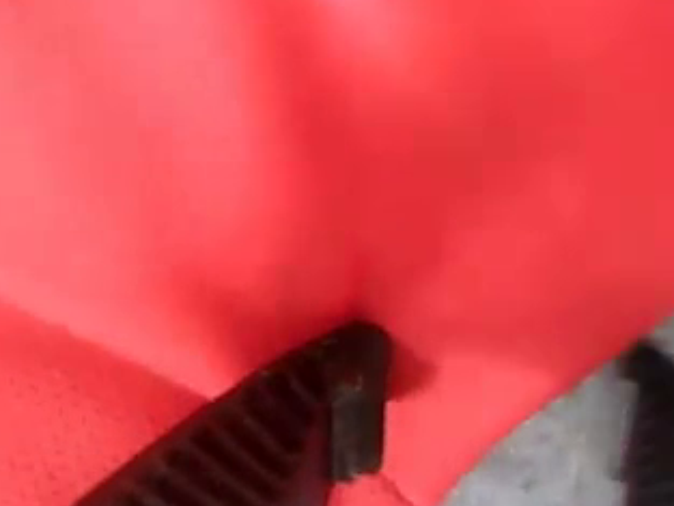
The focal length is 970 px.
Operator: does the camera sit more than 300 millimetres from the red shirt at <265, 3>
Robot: No
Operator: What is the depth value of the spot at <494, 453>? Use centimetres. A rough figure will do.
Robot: Approx. 13 centimetres
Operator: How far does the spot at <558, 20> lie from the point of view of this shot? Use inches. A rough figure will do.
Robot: Approx. 4 inches
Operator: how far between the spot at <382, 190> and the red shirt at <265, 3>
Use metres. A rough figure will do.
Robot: Approx. 0.03 metres
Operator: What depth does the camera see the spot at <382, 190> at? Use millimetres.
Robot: Approx. 119 millimetres
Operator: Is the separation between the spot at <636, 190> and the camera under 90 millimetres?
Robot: No
